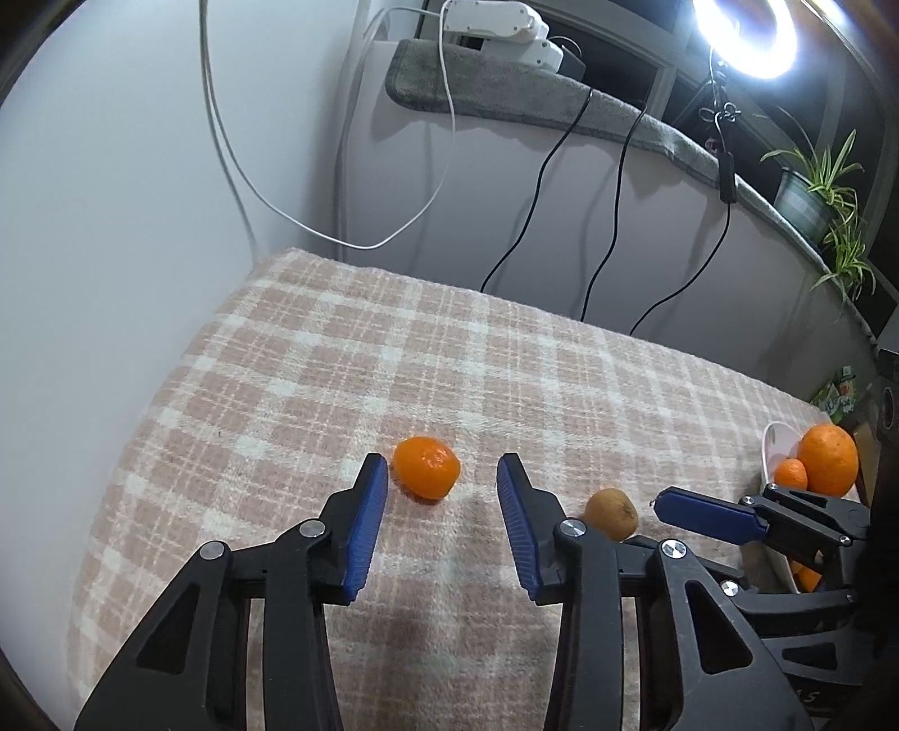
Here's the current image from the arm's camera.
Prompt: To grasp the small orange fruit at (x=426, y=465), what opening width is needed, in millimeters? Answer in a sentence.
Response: I'd put it at 29 mm.

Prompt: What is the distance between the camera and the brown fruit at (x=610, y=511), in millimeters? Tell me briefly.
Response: Roughly 135 mm.

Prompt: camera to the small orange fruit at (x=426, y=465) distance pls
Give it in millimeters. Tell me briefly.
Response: Somewhere near 136 mm.

